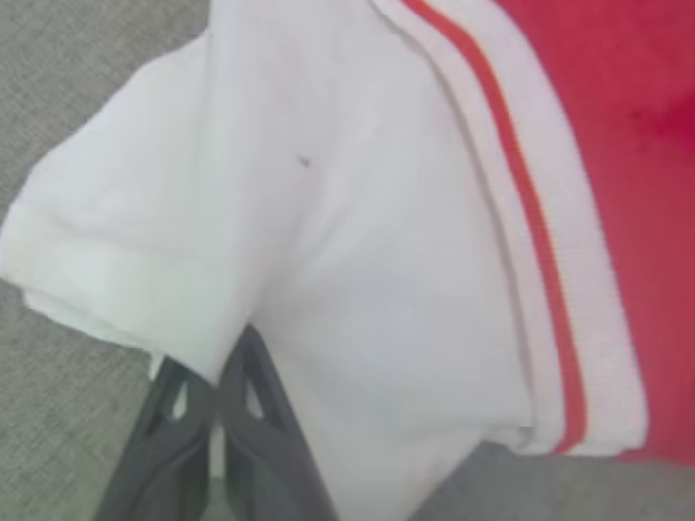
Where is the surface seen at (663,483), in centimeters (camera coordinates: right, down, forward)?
(6.3, 4.5, 12.7)

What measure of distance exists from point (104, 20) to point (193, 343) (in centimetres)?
10.9

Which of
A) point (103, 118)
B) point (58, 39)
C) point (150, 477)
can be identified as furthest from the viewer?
point (58, 39)

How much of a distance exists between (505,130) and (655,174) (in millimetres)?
29

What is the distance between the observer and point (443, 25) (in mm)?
129

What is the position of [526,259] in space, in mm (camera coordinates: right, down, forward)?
(32, 0, 115)

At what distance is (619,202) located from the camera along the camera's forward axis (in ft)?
0.396

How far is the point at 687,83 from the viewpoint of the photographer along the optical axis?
0.432 ft

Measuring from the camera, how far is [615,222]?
119mm

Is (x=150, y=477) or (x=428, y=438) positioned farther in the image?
(x=428, y=438)

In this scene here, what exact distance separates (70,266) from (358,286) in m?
0.055

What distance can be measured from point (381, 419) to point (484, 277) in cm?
3.2

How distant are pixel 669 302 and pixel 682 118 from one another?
0.038 metres

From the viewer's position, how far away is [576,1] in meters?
0.134

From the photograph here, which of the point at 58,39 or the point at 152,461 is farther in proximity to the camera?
the point at 58,39

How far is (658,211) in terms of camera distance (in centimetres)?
12.1

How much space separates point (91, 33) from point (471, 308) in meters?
0.120

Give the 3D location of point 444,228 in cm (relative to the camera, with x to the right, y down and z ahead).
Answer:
(1.7, -0.6, 11.5)

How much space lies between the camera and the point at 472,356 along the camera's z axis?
110 mm

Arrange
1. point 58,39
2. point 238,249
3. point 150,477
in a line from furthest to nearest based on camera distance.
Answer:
point 58,39
point 238,249
point 150,477

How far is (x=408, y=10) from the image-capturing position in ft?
0.428

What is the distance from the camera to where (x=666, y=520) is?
0.125 metres
